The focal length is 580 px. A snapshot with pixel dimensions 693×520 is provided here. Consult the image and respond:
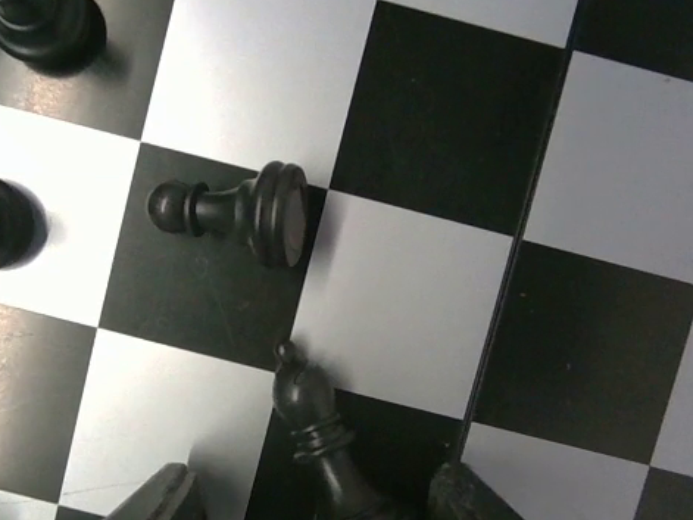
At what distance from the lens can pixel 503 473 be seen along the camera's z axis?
98 mm

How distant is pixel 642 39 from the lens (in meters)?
0.098

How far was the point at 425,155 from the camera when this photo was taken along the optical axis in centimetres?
9.6

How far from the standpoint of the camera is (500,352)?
97 millimetres

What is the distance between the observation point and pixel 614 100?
0.098m

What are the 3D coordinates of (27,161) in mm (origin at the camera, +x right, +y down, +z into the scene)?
(-52, -16, 91)

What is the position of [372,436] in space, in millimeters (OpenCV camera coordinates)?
(4, 30, 96)

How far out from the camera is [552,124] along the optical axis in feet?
0.319

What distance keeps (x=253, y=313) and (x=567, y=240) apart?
5.3cm

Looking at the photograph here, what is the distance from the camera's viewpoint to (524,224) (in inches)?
3.82

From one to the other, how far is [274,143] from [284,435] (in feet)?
0.158

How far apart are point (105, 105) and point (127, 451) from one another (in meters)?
0.057

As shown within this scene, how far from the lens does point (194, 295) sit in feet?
0.308

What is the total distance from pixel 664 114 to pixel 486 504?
69mm

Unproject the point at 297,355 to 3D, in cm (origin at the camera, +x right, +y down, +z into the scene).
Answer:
(-0.8, 1.6, 9.4)

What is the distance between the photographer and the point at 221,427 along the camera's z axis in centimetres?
9.4

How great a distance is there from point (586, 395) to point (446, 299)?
1.14 inches
